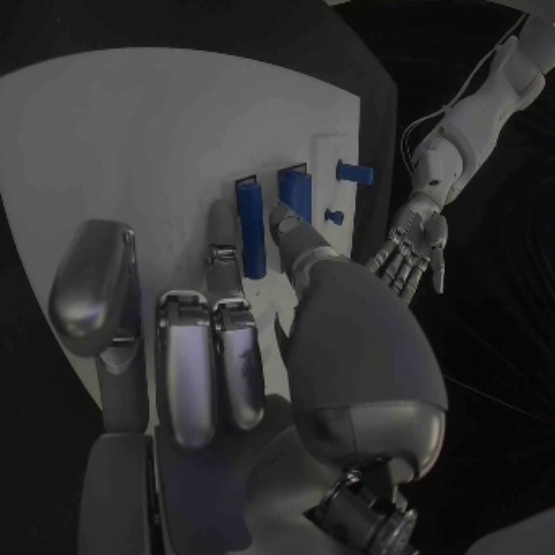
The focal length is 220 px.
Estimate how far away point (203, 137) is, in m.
0.12
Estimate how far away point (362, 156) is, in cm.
35.5
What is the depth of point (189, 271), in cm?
13.8
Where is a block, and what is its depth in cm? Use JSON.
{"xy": [291, 190], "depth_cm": 16.3}
